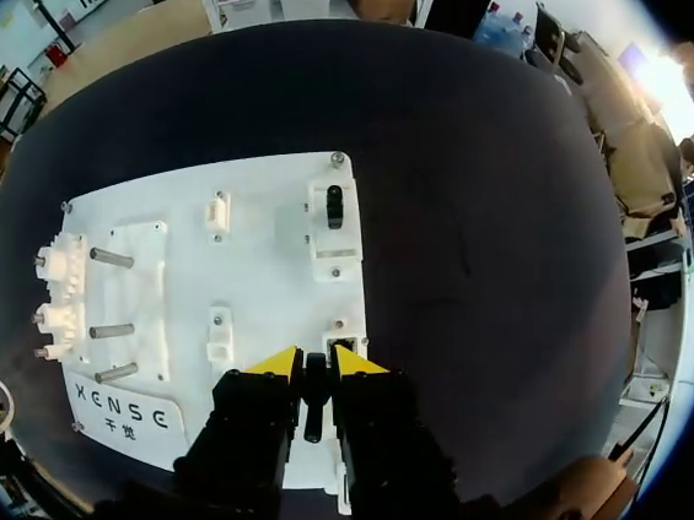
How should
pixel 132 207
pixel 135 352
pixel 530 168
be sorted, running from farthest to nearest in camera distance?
pixel 530 168, pixel 132 207, pixel 135 352

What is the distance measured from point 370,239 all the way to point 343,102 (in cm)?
12.4

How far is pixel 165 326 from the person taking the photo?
0.15 meters

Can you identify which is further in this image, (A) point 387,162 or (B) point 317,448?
(A) point 387,162

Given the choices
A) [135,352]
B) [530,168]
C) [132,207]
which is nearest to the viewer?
[135,352]

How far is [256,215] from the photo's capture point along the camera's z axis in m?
0.17

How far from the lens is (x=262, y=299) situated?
0.16 meters

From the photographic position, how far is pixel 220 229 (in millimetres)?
156

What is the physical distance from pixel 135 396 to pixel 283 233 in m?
0.18

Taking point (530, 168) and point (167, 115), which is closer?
point (167, 115)

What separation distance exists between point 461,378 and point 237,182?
0.717ft

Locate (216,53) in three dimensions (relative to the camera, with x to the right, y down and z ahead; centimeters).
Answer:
(-14.1, -23.5, 19.5)

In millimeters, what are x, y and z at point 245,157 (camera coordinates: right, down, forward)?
(-77, -78, 176)

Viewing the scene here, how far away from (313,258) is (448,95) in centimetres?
21.5

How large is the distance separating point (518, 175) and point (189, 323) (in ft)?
1.00

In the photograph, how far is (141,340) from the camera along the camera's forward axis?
13.9 cm

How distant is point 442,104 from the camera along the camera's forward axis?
205mm

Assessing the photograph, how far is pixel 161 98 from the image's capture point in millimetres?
179

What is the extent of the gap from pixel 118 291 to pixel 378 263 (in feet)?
0.66

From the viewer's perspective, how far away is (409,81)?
0.21m

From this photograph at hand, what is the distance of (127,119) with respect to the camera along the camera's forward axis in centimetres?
17.2

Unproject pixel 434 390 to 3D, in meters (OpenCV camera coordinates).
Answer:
(0.064, 0.094, 0.163)

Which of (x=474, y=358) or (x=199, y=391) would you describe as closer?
(x=199, y=391)
